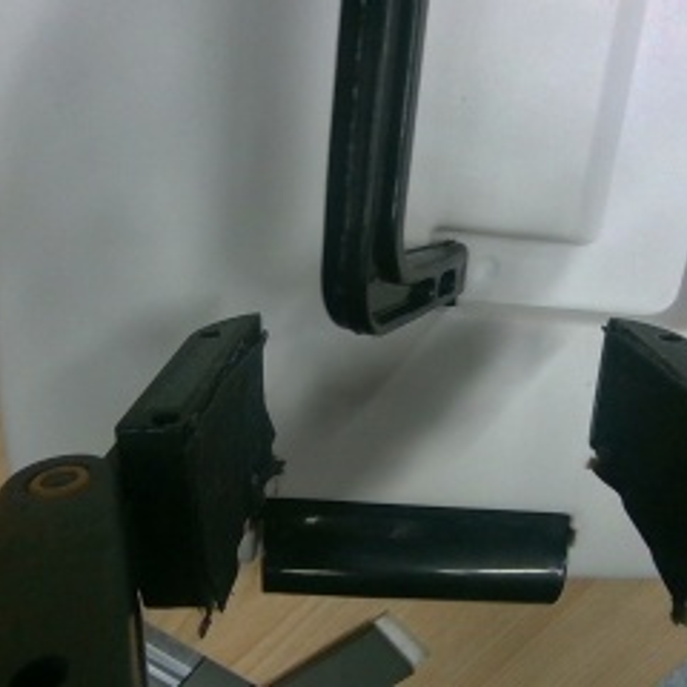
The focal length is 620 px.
Does the lid sit sideways between the black clip and the image's left edge?

yes

Which way should the wrist camera pan, left or right, to push the lid out of the image soonest?

right

Suppose one were moved onto the camera's line of sight to the other, both keeping their distances. Which of the handle or the black clip would do the blocking?

the handle

